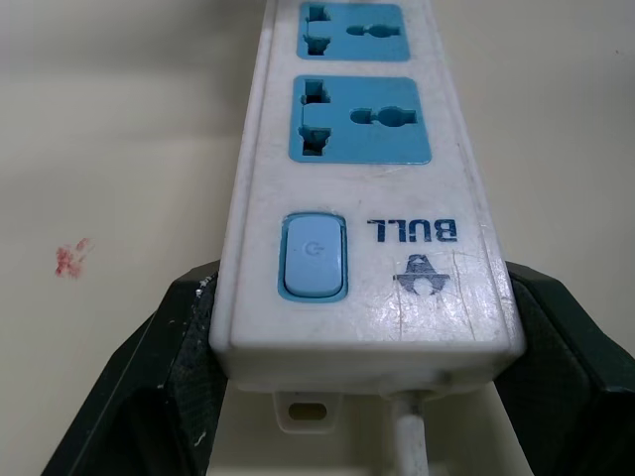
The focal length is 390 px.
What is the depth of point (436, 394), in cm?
8.0
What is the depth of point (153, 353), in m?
0.061
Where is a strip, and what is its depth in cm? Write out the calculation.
Location: (363, 198)
Opposite edges: (236, 179), (490, 218)
Apparent size = sqrt((490 - 236)**2 + (218 - 179)**2) = 257 px
Real size ~ 5.5 cm
Depth = focal length * real size / apparent size = 390 * 5.5 / 257 = 8.3 cm
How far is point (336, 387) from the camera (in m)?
0.079
